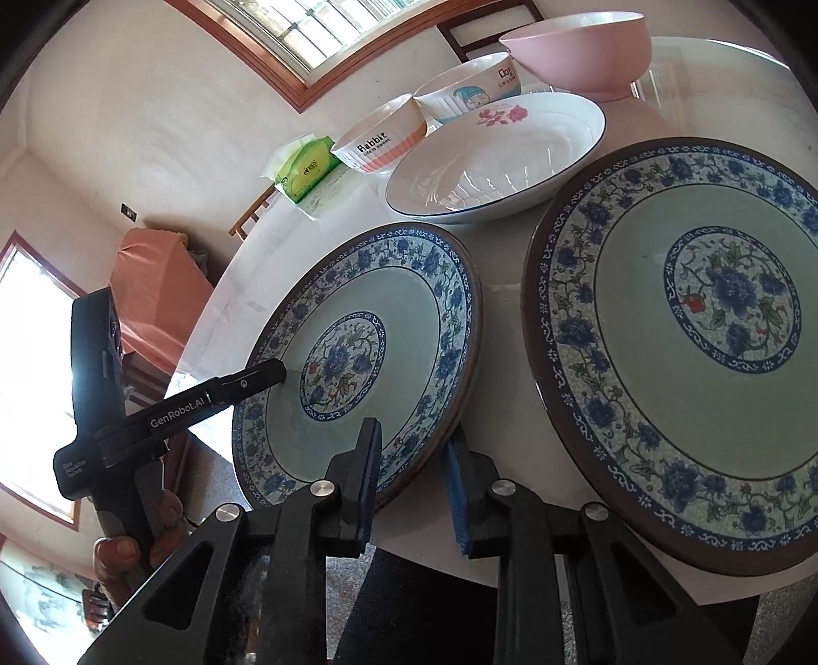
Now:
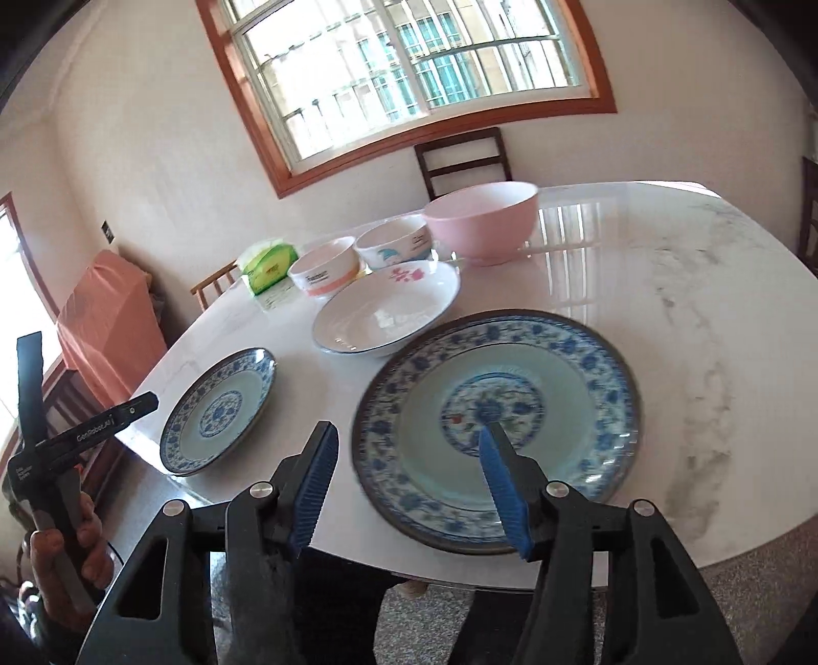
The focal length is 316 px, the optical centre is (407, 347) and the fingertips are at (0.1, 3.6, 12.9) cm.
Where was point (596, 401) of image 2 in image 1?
out of view
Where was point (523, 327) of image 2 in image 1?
[717, 163]
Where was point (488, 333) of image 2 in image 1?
[674, 168]
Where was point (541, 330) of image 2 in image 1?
[741, 169]
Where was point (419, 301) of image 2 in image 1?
[533, 144]
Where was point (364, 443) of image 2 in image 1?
[561, 369]
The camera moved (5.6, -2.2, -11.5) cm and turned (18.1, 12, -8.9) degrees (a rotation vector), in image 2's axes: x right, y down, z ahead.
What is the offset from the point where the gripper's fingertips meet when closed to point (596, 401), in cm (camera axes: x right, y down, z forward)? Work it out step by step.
In image 1: out of view, so can't triangulate
Depth ≈ 18.0 cm
Right of the camera ≈ 12.5 cm
Down from the camera ≈ 3.6 cm
Offset = (right, down, depth) - fingertips = (12.5, 3.6, 18.0) - (0.1, 3.6, 12.9) = (12.4, 0.0, 5.1) cm
Between the fingers? no
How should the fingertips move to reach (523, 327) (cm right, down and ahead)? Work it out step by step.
In image 1: (717, 163)
Lens distortion: too large to triangulate
Depth ≈ 25.0 cm
Right of the camera ≈ 9.7 cm
Down from the camera ≈ -1.6 cm
Offset = (right, down, depth) - fingertips = (9.7, -1.6, 25.0) - (0.1, 3.6, 12.9) = (9.6, -5.2, 12.1) cm
Between the fingers? no
